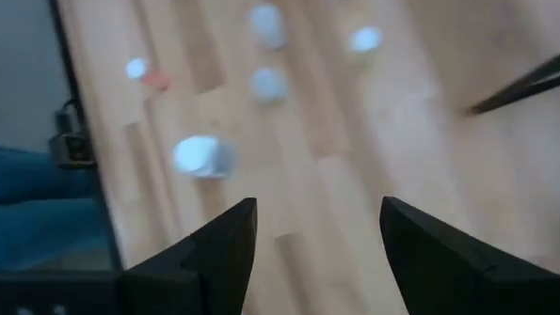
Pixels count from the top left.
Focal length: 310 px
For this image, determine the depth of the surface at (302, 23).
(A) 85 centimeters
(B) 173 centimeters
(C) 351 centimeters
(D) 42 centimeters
D
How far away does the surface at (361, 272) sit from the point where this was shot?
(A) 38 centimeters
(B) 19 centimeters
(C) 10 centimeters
A
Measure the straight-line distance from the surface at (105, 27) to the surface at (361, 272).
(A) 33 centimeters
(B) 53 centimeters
B
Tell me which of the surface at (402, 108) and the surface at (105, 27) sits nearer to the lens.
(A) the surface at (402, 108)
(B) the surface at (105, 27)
A
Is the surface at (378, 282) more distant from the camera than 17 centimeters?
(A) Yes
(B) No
A
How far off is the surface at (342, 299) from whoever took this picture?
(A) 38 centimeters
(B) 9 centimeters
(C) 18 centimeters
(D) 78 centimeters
A
